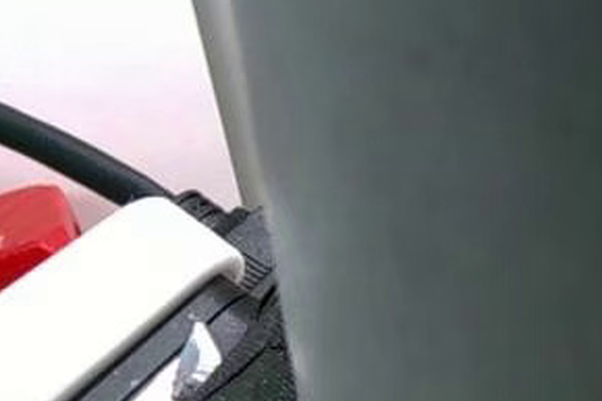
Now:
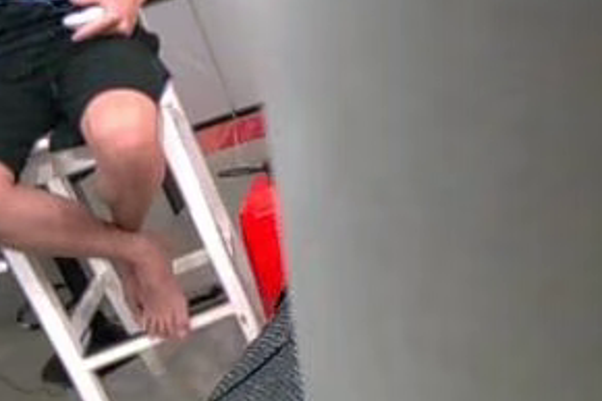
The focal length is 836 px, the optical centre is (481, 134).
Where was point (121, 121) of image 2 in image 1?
out of view
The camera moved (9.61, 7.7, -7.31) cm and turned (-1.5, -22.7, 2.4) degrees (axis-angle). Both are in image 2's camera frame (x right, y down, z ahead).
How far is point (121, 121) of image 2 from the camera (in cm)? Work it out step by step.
Match in image 1: out of view, so can't triangulate
Depth ≈ 132.9 cm
